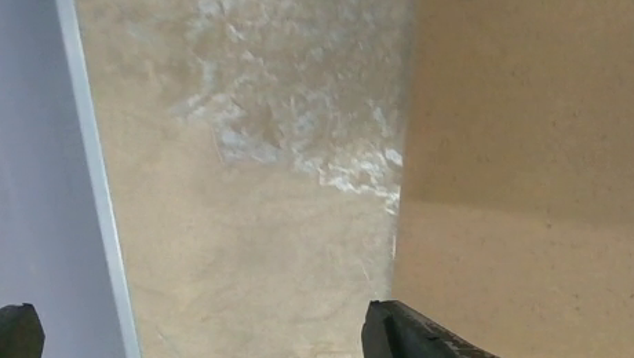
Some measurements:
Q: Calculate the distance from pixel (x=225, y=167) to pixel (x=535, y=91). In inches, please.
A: 3.9
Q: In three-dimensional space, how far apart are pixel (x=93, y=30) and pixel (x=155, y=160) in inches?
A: 2.0
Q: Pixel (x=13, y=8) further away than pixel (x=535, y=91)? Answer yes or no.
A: Yes.
